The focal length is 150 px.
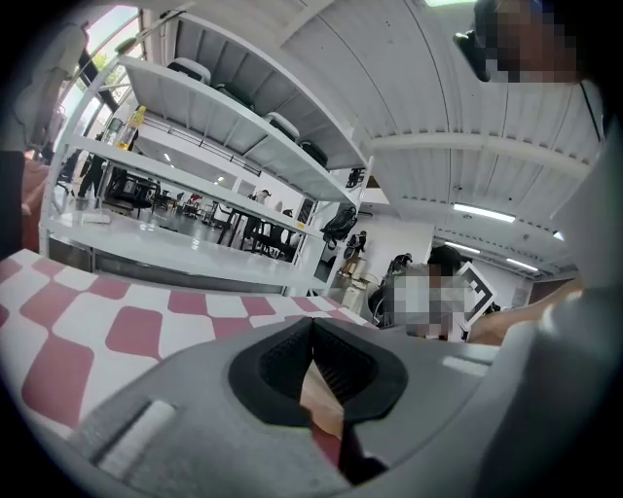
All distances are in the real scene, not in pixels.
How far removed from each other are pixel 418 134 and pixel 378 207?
3.148 m

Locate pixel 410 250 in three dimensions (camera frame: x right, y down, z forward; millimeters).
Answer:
(3310, 79, 4360)

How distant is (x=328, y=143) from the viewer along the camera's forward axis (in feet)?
4.137

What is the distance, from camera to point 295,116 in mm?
1008

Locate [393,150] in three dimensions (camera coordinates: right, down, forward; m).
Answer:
(1.511, -1.797, 2.185)

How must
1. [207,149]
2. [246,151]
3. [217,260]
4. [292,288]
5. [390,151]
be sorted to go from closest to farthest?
[217,260], [246,151], [292,288], [390,151], [207,149]

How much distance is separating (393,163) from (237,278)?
3.361 m

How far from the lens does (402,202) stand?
12.184 feet

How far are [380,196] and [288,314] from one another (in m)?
4.867

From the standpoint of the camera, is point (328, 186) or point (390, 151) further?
point (390, 151)

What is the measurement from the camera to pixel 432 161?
196.1 cm

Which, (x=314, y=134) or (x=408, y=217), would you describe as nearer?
(x=314, y=134)

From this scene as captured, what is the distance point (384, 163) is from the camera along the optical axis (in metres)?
2.643

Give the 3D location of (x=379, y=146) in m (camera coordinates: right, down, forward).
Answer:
(1.154, -1.734, 2.069)

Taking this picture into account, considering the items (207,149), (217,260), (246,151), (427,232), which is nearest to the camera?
(217,260)

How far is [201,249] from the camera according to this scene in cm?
88.8

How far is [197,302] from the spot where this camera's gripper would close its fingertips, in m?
0.244

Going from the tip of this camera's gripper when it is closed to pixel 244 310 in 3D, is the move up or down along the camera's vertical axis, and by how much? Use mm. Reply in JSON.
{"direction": "down", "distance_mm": 70}

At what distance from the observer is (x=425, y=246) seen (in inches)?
160.79

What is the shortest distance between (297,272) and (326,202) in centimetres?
98.2

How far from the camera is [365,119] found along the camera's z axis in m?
1.805

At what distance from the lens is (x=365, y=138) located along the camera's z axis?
2.064 m

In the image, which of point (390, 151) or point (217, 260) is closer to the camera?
point (217, 260)

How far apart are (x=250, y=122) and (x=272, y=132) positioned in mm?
135

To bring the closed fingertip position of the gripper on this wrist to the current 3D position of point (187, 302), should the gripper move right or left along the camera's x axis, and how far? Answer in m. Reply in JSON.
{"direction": "left", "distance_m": 0.222}

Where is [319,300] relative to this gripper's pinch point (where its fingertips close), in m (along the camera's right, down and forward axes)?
(0.021, 0.120, 0.362)

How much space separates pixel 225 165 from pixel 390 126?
751.4cm
